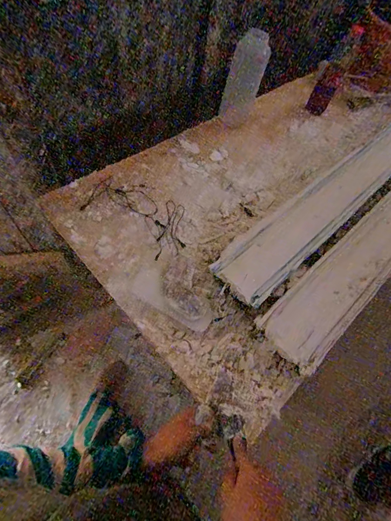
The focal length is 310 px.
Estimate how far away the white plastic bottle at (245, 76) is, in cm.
82.4
